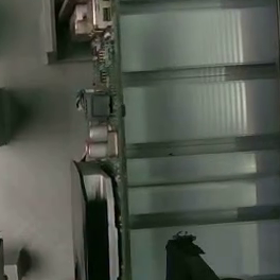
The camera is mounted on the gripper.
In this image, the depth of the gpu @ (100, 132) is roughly 15.6 cm.
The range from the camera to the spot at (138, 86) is 23.4 cm.
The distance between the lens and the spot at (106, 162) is 15.7 cm.
